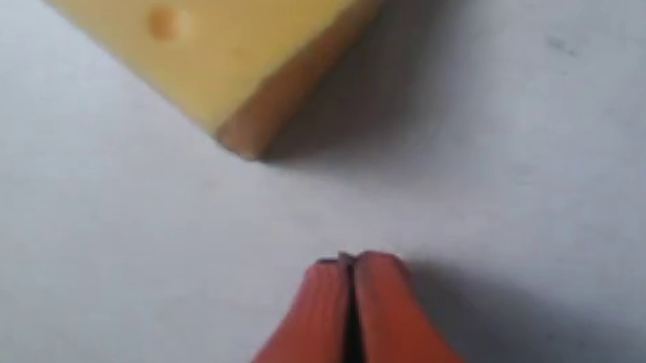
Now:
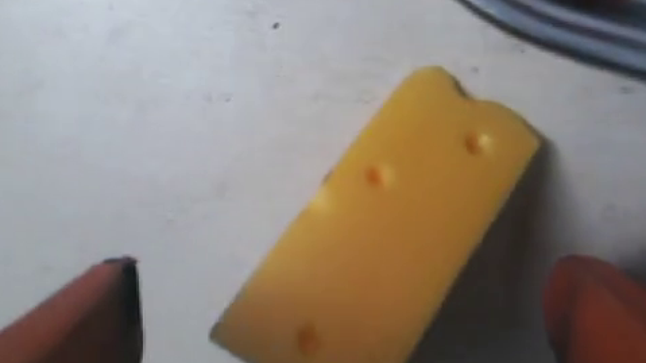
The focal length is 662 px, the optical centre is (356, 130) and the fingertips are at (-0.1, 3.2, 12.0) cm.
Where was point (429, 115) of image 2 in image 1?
out of view
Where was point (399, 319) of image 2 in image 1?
[281, 26]
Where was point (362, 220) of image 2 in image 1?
out of view
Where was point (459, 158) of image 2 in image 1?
out of view
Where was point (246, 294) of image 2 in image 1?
out of view
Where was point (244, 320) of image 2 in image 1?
out of view
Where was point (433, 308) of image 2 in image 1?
[323, 24]
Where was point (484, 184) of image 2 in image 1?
out of view
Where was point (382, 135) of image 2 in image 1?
out of view
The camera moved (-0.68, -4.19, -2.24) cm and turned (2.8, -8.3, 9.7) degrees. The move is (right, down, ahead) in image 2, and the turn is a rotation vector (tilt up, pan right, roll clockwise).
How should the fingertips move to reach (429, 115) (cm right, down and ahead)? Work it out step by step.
In image 1: out of view, so can't triangulate
Depth ~ 13.7 cm
Right of the camera = (x - centre x) * depth / focal length = (429 - 356) * 13.7 / 662 = 1.5 cm
Down from the camera = (y - centre y) * depth / focal length = (115 - 130) * 13.7 / 662 = -0.3 cm
Offset = (right, down, depth) - fingertips = (1.5, -0.3, 13.7) - (-0.1, 3.2, 12.0) = (1.6, -3.5, 1.7) cm
Between the fingers? no
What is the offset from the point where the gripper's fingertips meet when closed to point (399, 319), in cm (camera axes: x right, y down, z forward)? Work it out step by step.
In image 1: (281, 26)
Lens distortion: small
Corrected for the turn = (281, 26) rotated by (-2.8, 8.3, -9.7) degrees = (363, 65)
Disparity in y = 65 - 319 = -254 px
Pixels from centre = 65 - 130 = -65 px
Depth = (focal length * move down - pixels from centre * move ahead) / disparity = (662 * (-4.19) - (-65) * (-2.24)) / (-254) = (-2773.78 - 145.6) / (-254) = -2919.38 / (-254) = 11.5 cm
Right of the camera = (x - centre x) * depth / focal length = (399 - 356) * 11.5 / 662 = 0.7 cm
Down from the camera = (y - centre y) * depth / focal length = (319 - 130) * 11.5 / 662 = 3.3 cm
Offset = (right, down, depth) - fingertips = (0.7, 3.3, 11.5) - (-0.1, 3.2, 12.0) = (0.8, 0.1, -0.5) cm
Between the fingers? yes
